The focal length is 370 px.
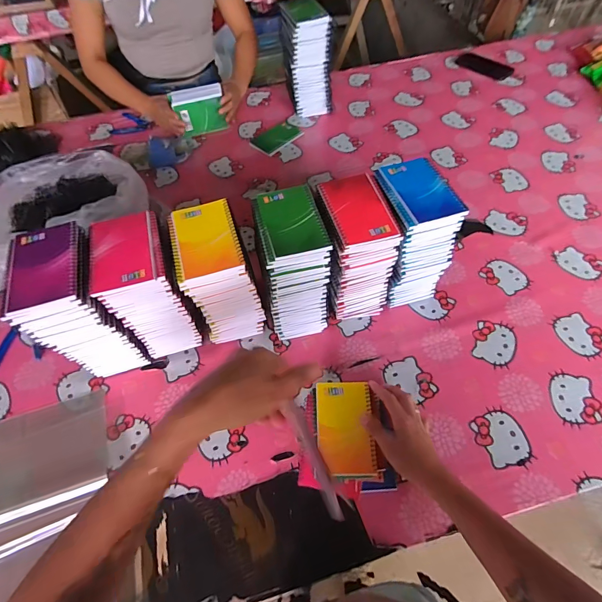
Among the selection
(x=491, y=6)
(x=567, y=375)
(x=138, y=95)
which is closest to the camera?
(x=567, y=375)

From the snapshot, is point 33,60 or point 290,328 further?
point 33,60

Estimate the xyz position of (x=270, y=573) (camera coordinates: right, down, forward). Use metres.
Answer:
(-0.041, 0.361, 0.488)

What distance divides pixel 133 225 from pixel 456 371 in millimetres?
562

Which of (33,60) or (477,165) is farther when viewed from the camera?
(33,60)

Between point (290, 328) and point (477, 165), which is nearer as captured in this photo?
point (290, 328)

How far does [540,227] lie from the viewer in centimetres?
80.3

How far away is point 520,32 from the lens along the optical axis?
67.81 inches

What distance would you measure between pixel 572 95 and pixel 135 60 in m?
1.309

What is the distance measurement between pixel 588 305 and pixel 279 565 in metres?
0.692

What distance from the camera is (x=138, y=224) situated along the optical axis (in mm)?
526

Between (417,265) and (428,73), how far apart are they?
89.8 centimetres

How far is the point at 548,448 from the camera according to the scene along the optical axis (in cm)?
55.6

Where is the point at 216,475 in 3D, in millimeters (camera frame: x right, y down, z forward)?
(-126, 261, 551)

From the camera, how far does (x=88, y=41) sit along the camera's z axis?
3.288ft

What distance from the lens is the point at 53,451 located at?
589 mm

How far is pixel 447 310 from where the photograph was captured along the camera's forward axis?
69.2cm

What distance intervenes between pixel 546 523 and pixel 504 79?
1.467m

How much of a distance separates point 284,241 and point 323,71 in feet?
2.295

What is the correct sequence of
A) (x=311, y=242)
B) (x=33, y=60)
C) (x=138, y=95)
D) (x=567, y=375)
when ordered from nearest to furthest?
(x=311, y=242), (x=567, y=375), (x=138, y=95), (x=33, y=60)

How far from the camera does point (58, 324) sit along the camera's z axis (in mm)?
479

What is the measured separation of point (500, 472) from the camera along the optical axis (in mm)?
540

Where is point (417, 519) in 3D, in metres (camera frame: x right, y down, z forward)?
(0.161, 0.303, 0.511)
